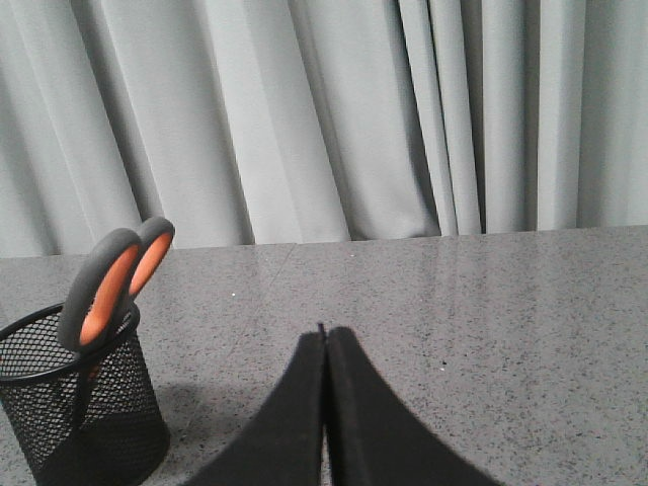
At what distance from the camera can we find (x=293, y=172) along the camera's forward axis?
61.6cm

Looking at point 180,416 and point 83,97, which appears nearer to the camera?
point 180,416

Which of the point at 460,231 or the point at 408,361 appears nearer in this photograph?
the point at 408,361

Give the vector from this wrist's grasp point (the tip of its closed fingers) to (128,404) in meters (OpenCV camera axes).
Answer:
(-0.119, 0.070, 0.178)

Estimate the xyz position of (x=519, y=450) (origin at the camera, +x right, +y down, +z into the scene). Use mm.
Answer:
(112, 127, 292)

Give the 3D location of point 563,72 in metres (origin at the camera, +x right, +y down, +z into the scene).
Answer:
(0.251, -0.170, 0.532)

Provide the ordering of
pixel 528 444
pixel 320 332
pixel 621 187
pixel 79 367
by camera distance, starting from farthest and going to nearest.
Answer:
1. pixel 621 187
2. pixel 528 444
3. pixel 79 367
4. pixel 320 332

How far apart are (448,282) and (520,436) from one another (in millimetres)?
206

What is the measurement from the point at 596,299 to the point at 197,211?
47.9 centimetres

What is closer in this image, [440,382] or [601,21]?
[440,382]

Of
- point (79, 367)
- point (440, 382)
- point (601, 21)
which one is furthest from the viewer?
point (601, 21)

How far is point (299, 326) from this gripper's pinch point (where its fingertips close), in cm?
34.0

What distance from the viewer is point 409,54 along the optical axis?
562mm

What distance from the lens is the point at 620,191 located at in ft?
1.946

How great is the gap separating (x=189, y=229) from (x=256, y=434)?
2.077ft

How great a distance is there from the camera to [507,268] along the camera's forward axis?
504mm

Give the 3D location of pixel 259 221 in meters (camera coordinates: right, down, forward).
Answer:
(-0.091, -0.015, 0.663)

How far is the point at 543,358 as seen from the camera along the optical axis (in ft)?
1.197

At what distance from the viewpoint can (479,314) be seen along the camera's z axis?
43.2 centimetres

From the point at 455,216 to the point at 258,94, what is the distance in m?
0.286

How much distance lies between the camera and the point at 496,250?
54.5 cm

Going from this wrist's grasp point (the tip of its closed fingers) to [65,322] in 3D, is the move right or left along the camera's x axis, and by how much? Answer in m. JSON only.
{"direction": "left", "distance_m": 0.122}

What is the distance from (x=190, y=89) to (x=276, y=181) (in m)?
0.154

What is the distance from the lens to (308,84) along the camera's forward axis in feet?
1.955

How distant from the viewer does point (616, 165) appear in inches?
22.95

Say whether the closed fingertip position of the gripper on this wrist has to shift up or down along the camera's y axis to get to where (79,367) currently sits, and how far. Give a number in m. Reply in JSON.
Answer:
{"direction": "down", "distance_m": 0.039}

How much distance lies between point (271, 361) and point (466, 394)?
0.155 metres
